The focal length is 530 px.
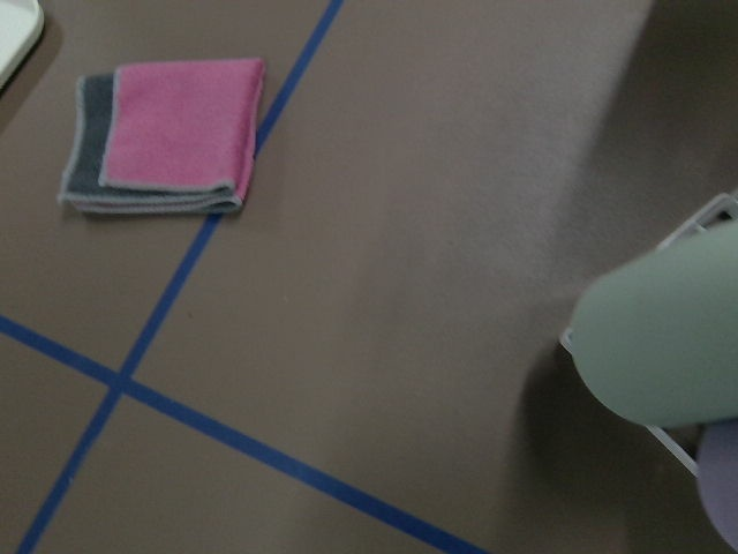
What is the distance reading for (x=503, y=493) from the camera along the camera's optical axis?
29.4 centimetres

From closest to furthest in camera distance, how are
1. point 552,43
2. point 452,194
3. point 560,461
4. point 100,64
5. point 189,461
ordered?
point 560,461 → point 189,461 → point 452,194 → point 552,43 → point 100,64

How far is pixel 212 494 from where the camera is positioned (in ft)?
1.022

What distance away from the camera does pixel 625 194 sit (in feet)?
1.098

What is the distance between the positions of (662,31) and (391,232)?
0.769 ft

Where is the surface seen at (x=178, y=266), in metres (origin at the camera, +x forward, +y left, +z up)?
(0.356, 0.128, 0.006)

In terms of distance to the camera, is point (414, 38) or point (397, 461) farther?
point (414, 38)

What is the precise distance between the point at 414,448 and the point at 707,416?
0.492ft

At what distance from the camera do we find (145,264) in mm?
360

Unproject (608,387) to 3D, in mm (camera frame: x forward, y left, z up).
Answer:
(234, -105, -49)

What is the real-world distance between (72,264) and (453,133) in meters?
0.277

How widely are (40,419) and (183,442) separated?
9.8 cm

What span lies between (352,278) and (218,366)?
3.94 inches

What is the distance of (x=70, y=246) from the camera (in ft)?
1.216

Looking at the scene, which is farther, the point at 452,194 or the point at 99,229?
the point at 99,229

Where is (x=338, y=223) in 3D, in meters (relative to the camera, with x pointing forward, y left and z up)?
(0.352, 0.020, 0.034)

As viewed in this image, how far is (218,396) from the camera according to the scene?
32.8 centimetres

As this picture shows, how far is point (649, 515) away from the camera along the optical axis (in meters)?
0.283

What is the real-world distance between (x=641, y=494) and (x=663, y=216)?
0.164 meters

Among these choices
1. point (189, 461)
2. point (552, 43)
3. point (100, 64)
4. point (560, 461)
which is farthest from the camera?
point (100, 64)

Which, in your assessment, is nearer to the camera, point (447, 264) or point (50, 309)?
point (447, 264)

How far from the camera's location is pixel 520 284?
0.326 m

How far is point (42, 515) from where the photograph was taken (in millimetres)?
320
